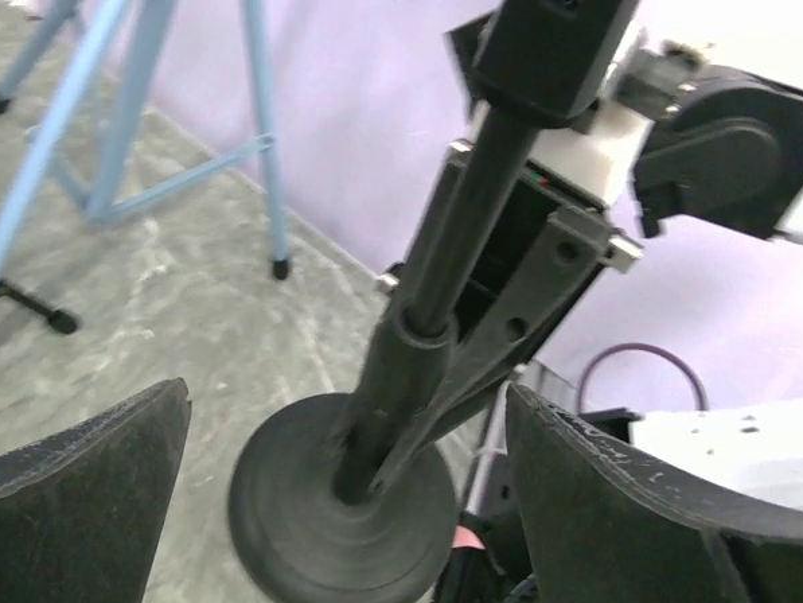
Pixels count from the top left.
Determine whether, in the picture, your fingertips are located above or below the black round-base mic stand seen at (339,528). above
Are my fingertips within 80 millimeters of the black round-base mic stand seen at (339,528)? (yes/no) no
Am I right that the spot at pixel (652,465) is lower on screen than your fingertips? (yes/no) yes
